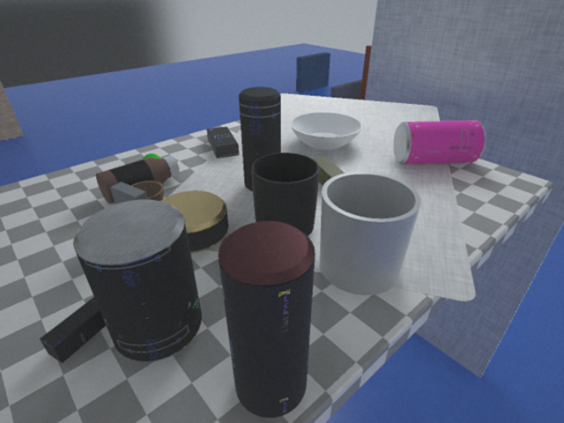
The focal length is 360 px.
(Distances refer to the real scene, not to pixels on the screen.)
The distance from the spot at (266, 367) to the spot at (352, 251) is 14 centimetres.
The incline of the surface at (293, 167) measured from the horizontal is 90 degrees.
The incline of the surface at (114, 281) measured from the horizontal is 90 degrees.
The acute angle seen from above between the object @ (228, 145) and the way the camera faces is 19 degrees.
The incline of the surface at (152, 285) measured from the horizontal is 90 degrees.
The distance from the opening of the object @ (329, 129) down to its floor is 3 centimetres.
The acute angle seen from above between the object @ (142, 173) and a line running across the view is 42 degrees.
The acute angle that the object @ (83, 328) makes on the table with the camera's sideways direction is 62 degrees.
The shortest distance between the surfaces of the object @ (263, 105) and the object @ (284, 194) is 1 centimetre.
